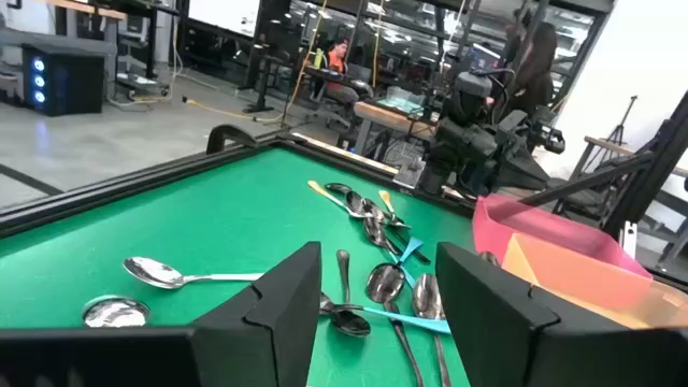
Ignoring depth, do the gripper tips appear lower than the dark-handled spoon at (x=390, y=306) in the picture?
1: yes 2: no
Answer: 2: no
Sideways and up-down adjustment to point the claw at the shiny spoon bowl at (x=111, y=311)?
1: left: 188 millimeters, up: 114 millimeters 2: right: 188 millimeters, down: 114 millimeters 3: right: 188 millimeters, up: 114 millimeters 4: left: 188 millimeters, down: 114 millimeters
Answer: 4: left: 188 millimeters, down: 114 millimeters
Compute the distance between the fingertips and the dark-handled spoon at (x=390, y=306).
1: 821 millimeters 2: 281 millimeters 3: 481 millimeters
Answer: 2: 281 millimeters
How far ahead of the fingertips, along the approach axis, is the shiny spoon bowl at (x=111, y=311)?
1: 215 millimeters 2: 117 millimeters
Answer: 2: 117 millimeters
